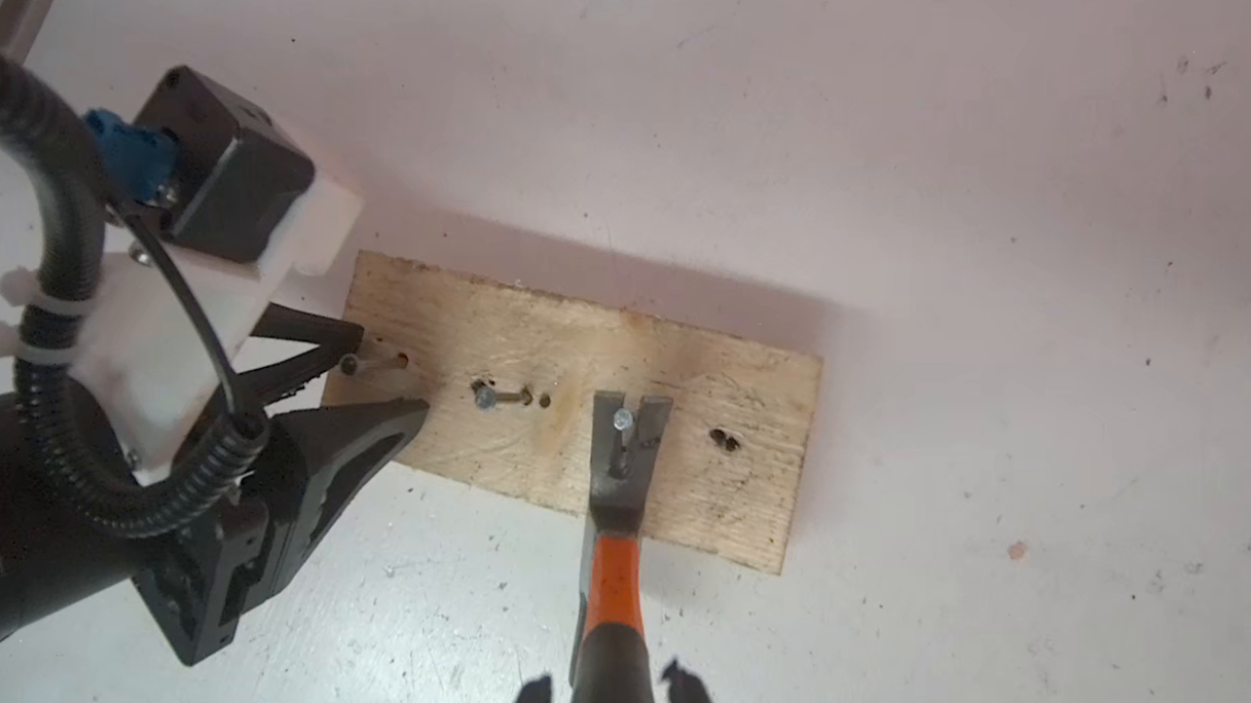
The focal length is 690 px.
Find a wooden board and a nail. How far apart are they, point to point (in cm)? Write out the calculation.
Wooden board: pixel (733, 475), depth: about 26.5 cm
Nail: pixel (490, 398), depth: about 28.3 cm
Offset across the image: about 10.0 cm
Depth offset = 28.3 - 26.5 = 1.8 cm
Total distance = sqrt(offset across the image^2 + depth offset^2) = sqrt(10.0^2 + 1.8^2) = 10.2 cm
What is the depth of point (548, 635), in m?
0.31
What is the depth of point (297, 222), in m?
0.18
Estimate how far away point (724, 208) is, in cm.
31.8
